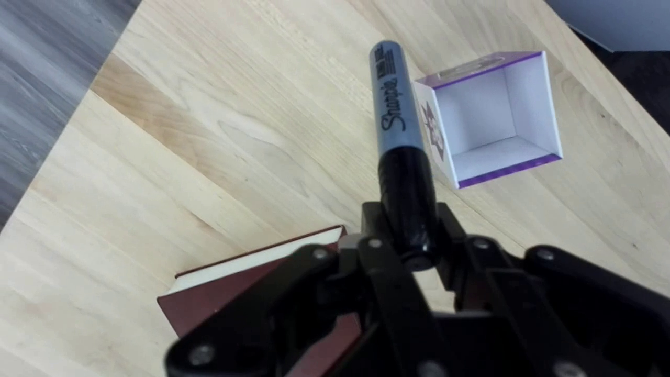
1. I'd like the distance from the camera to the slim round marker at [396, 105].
0.183 meters
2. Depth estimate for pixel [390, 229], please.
0.149 meters
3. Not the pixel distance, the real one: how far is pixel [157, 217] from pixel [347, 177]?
0.201 meters
